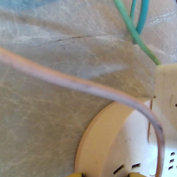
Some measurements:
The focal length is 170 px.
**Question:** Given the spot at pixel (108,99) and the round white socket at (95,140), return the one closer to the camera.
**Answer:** The round white socket at (95,140)

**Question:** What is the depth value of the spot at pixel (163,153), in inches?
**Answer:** Roughly 3.8 inches

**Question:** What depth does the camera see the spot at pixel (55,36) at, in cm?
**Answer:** Roughly 9.8 centimetres

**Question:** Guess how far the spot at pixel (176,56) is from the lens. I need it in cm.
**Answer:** Roughly 17.3 centimetres

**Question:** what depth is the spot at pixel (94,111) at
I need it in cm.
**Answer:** Roughly 11.0 centimetres

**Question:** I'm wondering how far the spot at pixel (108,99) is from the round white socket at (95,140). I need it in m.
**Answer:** Roughly 0.034 metres

